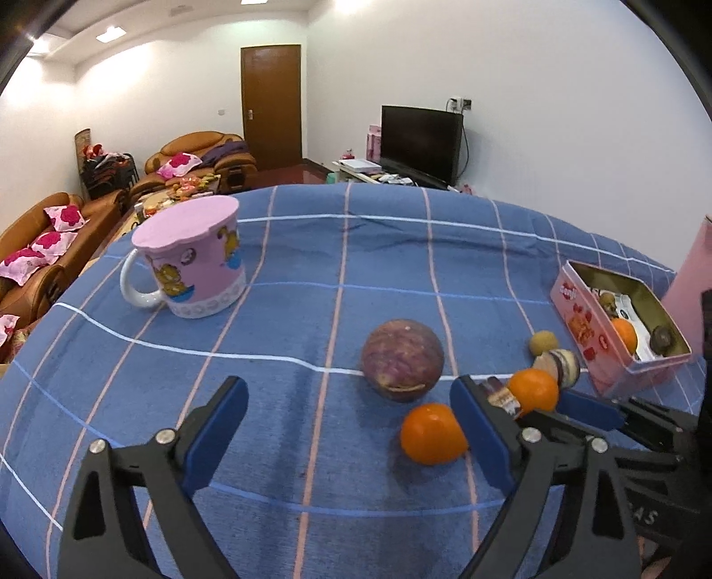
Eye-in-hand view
If a robot asked for the rightmost of the small yellow-brown fruit located at (545, 340) and the pink mug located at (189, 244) picked the small yellow-brown fruit located at (545, 340), did it make a mistake? no
Going to the big round purple fruit located at (401, 354) after the pink mug, would the gripper head right or left? right
Scanning the photo from right to left, which object comes up first: the small yellow-brown fruit located at (545, 340) or the big round purple fruit located at (401, 354)? the small yellow-brown fruit
